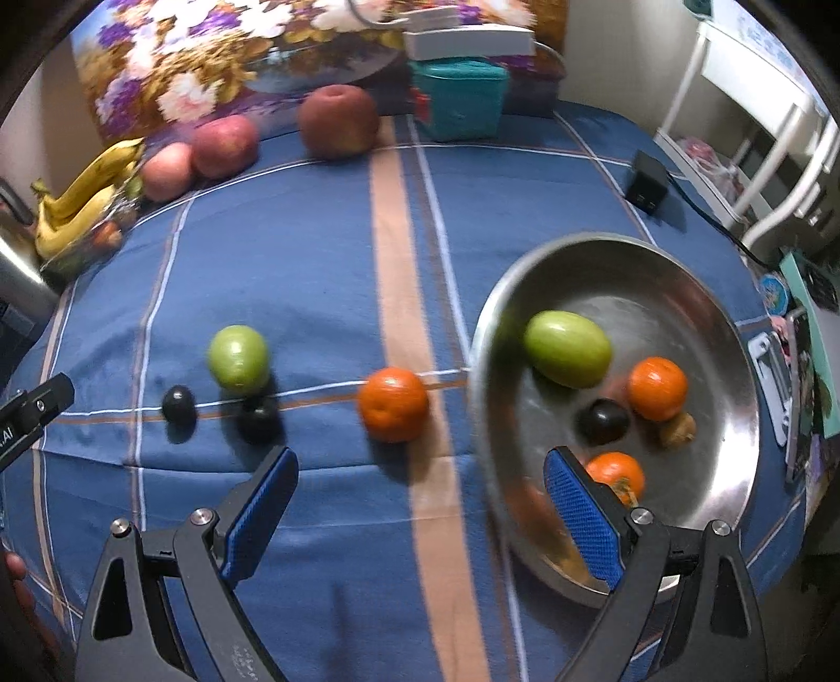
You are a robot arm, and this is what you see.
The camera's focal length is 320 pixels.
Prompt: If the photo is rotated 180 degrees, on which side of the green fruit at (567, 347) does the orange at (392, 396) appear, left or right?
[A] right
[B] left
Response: [A] right

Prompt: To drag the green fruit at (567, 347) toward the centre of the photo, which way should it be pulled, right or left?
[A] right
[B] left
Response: [B] left

